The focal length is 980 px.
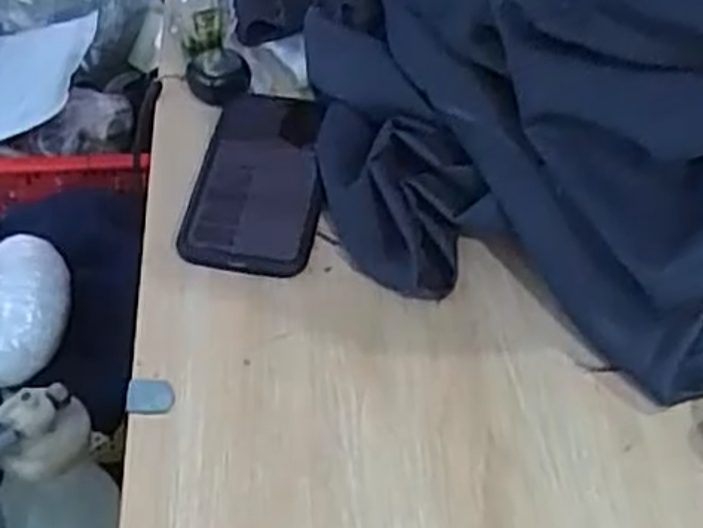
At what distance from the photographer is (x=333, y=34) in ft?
2.142

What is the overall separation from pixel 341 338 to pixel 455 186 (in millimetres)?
115

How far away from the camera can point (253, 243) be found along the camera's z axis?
1.849 ft

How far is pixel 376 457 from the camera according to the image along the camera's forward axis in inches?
19.07

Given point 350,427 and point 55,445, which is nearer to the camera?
point 350,427

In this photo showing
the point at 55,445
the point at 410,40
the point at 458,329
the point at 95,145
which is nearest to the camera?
the point at 458,329

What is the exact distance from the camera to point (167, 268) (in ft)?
1.832

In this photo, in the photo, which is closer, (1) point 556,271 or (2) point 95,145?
(1) point 556,271

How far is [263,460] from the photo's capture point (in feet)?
1.568

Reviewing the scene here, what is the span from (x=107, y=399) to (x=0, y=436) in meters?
0.147

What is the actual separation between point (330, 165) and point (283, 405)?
7.07 inches

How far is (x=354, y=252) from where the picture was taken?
57.4cm

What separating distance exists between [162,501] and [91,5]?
77.1 cm

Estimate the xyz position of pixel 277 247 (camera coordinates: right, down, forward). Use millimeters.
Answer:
(-43, -9, 568)

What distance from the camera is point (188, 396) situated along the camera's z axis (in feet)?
1.634

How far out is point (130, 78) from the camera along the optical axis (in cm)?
104.9

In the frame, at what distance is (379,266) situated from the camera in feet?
1.858

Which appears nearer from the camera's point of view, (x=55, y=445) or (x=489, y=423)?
(x=489, y=423)

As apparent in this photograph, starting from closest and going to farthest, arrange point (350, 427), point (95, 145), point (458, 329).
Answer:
point (350, 427), point (458, 329), point (95, 145)

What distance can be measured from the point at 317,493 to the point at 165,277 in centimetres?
16.0

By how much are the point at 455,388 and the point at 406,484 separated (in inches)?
2.55

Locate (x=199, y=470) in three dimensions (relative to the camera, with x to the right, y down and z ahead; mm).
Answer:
(-74, 101, 474)

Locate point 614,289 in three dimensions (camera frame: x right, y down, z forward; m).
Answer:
(0.138, 0.013, 0.552)
